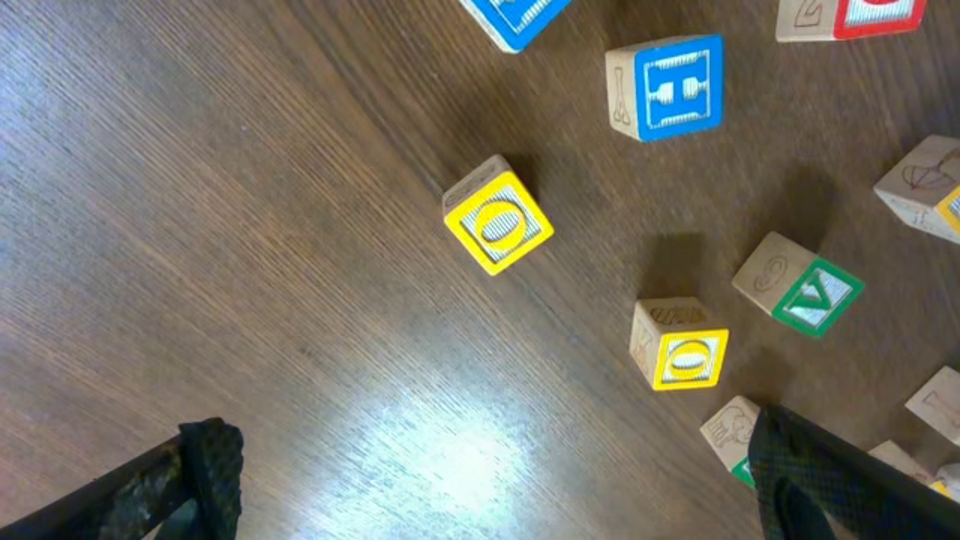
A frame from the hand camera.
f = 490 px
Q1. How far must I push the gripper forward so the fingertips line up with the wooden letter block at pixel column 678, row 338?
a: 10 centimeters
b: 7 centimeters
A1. a

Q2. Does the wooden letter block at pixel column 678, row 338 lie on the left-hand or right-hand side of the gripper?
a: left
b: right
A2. b

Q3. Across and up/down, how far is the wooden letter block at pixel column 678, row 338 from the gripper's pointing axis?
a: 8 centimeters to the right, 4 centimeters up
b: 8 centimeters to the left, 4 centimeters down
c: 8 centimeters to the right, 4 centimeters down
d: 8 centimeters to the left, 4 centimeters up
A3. c

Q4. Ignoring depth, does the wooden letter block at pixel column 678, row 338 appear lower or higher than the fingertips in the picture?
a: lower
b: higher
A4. b

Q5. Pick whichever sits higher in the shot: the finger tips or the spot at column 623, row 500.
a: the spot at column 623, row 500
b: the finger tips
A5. b

